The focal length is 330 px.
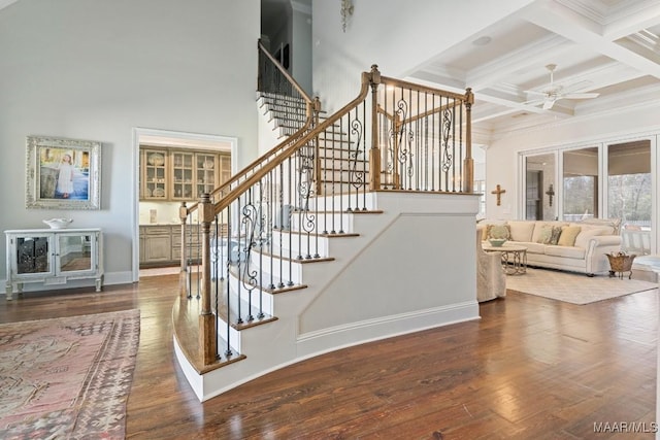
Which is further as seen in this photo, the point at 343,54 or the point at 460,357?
the point at 343,54

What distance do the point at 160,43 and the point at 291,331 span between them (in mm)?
5403

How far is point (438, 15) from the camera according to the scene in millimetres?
4332

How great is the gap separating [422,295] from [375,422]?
1.62 metres

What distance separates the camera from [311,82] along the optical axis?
8.20 m

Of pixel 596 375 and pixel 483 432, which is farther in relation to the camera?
pixel 596 375

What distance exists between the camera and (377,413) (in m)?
1.84

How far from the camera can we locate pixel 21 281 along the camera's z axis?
438cm

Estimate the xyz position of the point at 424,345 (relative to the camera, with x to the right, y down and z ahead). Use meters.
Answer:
(0.79, 1.05, 2.79)

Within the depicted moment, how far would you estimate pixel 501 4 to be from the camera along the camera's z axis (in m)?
3.51

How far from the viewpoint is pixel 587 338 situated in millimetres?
2939

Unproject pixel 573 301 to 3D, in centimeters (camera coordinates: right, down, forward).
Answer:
(304, 102, 416)

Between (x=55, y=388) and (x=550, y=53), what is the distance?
641 cm

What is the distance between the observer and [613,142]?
6918mm

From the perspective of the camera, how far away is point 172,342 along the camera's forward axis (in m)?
2.88

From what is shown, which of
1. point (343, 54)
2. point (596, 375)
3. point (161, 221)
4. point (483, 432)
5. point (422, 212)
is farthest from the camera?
point (161, 221)

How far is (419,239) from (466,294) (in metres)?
0.89

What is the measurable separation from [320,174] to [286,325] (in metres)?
2.13

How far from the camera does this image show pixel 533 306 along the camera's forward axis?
3.97 meters

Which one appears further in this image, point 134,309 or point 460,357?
point 134,309

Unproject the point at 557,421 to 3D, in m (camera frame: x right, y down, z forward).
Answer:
(1.21, 1.07, 1.77)

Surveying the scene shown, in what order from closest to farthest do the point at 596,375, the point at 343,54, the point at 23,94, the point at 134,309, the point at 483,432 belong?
the point at 483,432, the point at 596,375, the point at 134,309, the point at 23,94, the point at 343,54

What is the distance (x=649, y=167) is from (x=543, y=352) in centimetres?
621
